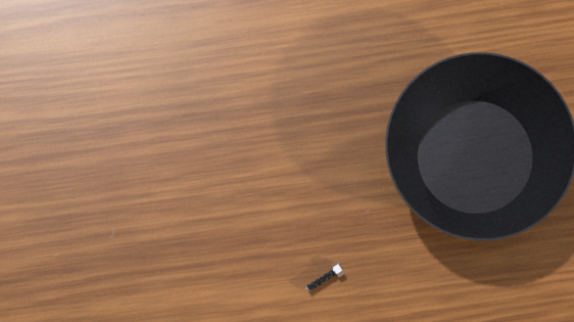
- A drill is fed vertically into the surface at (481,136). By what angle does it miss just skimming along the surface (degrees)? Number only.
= 90
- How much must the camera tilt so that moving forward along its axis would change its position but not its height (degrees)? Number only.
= 79
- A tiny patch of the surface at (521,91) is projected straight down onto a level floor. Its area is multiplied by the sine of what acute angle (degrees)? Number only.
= 32
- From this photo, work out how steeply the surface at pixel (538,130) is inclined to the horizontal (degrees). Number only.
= 54
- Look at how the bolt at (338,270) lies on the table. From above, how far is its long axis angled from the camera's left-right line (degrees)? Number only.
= 32
